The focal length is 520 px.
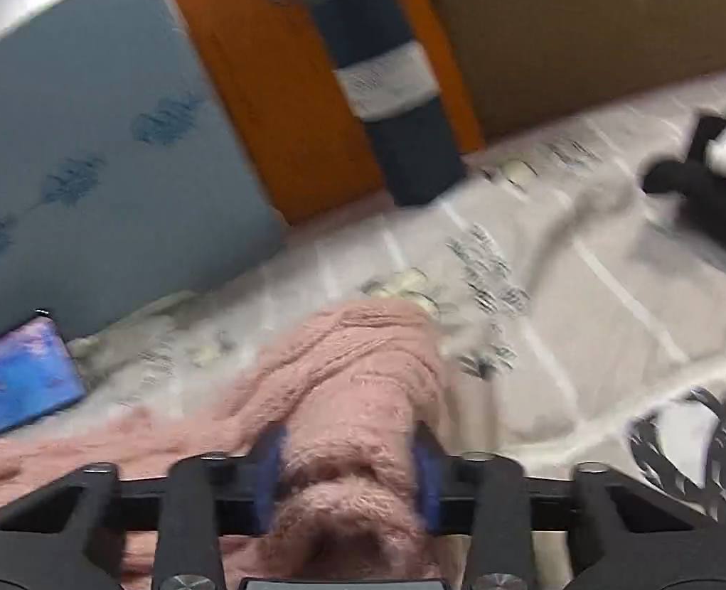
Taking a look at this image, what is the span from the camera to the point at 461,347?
20.7 centimetres

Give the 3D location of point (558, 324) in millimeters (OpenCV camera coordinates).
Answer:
(79, 12, 204)

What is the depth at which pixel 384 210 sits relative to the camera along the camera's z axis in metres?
0.401

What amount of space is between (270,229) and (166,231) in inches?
3.24

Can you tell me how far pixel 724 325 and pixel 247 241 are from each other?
13.04 inches

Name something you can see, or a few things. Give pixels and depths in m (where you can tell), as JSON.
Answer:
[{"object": "flask", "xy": [375, 69], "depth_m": 0.330}, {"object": "sheet", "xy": [572, 294], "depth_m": 0.215}, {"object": "pink sweater", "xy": [344, 402]}, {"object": "phone", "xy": [8, 381], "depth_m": 0.328}]

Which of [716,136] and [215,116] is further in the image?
[215,116]

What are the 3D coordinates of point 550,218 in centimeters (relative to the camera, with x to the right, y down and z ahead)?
(9.1, -3.7, 24.3)

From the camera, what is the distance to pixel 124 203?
356mm

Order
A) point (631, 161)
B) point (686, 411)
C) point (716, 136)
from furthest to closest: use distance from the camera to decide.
point (631, 161), point (716, 136), point (686, 411)

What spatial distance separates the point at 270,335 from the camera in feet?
0.998

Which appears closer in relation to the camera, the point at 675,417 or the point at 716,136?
the point at 675,417

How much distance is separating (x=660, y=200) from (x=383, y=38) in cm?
20.1

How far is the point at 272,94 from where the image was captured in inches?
15.75

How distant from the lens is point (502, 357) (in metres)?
0.199

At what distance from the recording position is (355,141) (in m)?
0.425

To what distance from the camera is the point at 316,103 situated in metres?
0.407

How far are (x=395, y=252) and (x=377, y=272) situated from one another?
0.070 ft
